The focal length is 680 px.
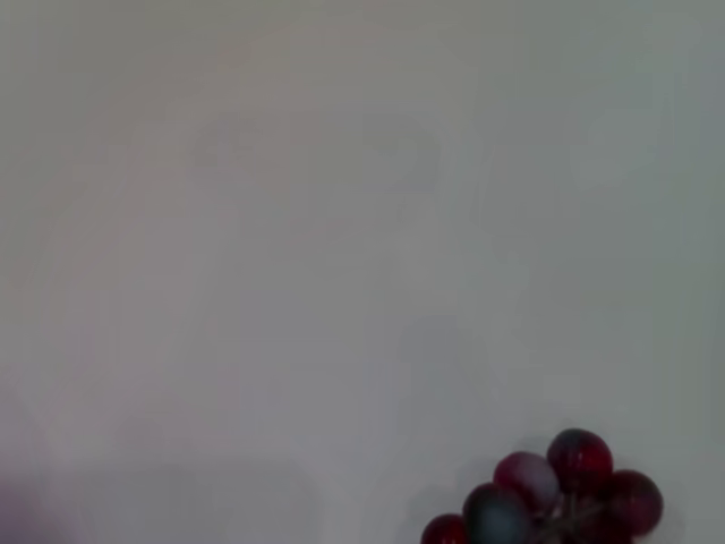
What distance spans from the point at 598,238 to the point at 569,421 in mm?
83

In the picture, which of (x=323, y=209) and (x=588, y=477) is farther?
(x=323, y=209)

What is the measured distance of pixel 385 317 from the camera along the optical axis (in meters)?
0.271

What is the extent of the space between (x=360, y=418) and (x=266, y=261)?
0.077 m

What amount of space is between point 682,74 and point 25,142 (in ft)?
1.012

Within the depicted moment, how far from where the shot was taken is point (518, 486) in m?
0.214

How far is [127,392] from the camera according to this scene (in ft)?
0.843

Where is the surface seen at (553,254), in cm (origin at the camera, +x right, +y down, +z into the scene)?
(7.7, -0.8, 28.7)

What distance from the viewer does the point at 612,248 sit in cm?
29.0

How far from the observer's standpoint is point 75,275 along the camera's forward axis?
0.280 metres

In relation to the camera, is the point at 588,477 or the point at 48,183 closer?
the point at 588,477

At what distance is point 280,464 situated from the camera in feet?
0.802

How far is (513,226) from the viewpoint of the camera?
29.3cm

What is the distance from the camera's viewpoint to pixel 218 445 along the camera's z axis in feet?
0.811

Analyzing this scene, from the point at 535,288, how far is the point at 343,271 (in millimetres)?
78

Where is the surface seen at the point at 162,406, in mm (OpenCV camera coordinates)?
(-76, 49, 254)

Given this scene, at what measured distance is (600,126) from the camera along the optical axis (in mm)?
321

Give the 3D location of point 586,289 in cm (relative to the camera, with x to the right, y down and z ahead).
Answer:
(8.7, 0.6, 27.8)

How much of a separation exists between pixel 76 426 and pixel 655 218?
0.814 feet

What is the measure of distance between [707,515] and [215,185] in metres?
0.229
